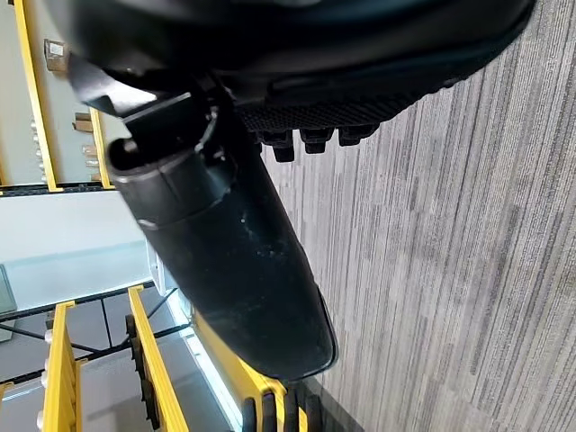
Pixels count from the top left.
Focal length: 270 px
closer to viewer the spot at pixel x=338, y=39 vs the spot at pixel x=475, y=391 ... spot at pixel x=338, y=39
the spot at pixel x=396, y=138 observed depth (cm) ... 73
the spot at pixel x=343, y=381 observed depth (cm) ... 102
the spot at pixel x=540, y=335 z-depth (cm) ... 52
the spot at pixel x=321, y=44 z distance from camera (cm) ... 5
measured depth of the spot at pixel x=425, y=392 (cm) ... 74
